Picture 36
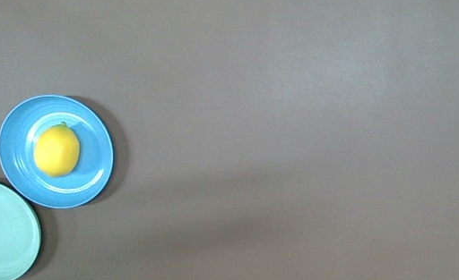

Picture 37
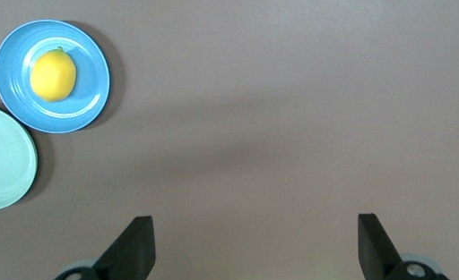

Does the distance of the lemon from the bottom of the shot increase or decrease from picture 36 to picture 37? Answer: increase
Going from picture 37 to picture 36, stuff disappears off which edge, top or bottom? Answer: bottom
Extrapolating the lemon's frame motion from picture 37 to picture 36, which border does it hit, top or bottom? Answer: bottom
